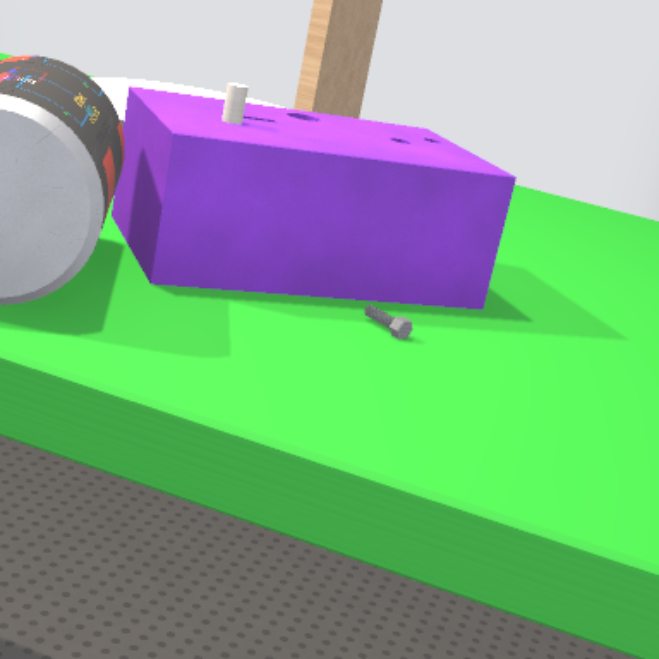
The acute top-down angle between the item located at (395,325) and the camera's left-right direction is 50 degrees.
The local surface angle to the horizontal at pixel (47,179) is 90 degrees.
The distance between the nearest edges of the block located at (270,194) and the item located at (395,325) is 1 inch.
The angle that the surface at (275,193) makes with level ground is 90 degrees.
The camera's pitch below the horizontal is 19 degrees.
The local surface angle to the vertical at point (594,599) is 0 degrees.
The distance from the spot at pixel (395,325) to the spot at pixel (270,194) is 3 inches.
